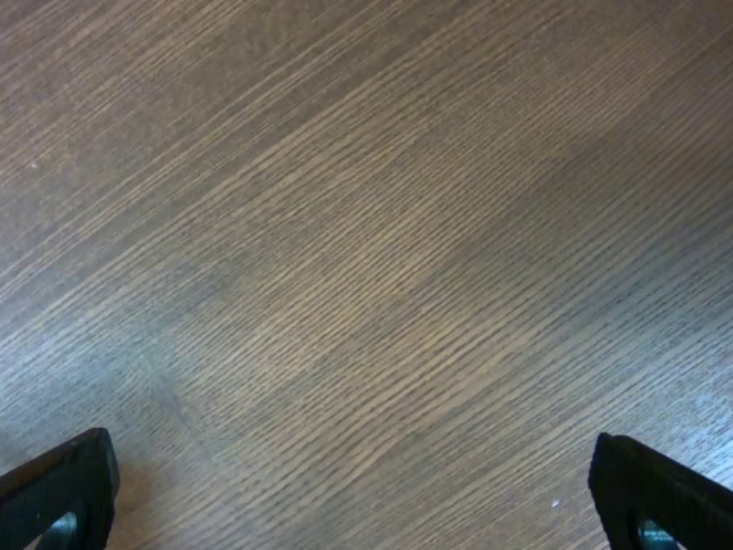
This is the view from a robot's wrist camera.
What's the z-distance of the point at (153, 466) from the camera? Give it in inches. 8.7 in
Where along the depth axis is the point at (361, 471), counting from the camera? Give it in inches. 8.5 in
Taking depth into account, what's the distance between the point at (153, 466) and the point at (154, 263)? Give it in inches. 3.6 in
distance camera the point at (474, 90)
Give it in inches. 8.7 in
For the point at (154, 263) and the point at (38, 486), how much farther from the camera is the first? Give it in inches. 6.1 in
